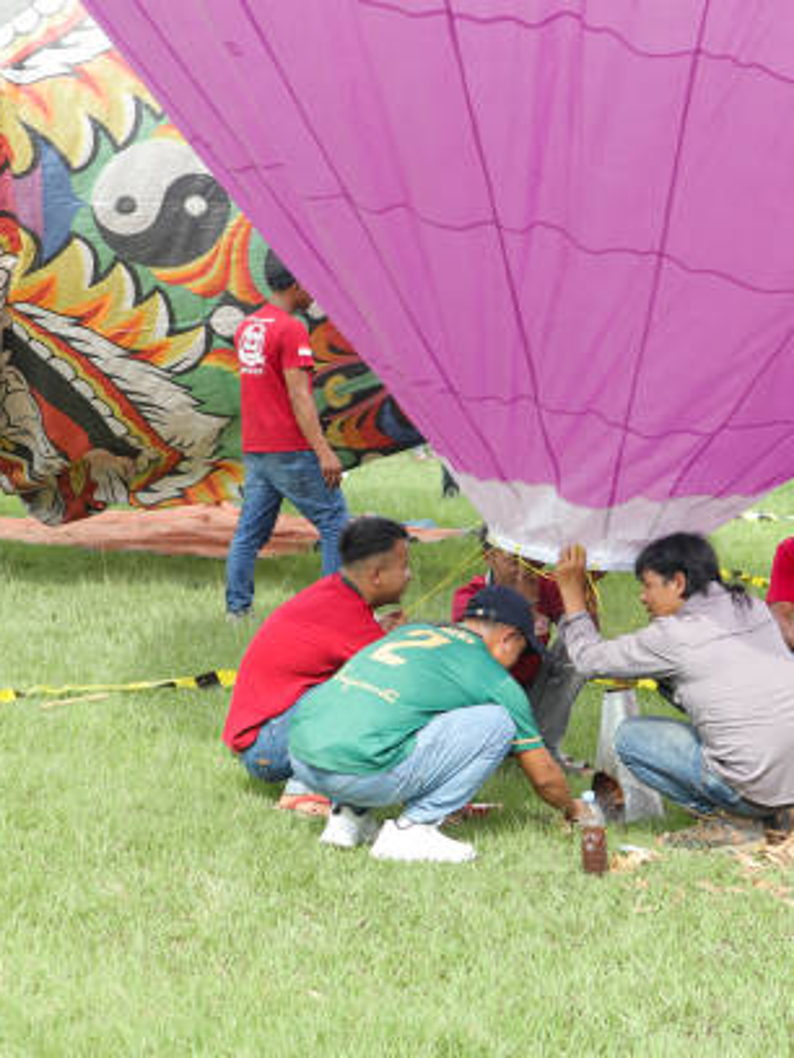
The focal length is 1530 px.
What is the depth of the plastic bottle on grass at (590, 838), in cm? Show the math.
Opposite edges: (585, 790), (598, 875)
True size ~ 26.2 cm
Apparent size = sqrt((598 - 585)**2 + (875 - 790)**2) = 86 px
Distance = focal length * true size / apparent size = 1530 * 26.2 / 86 = 466.1 cm
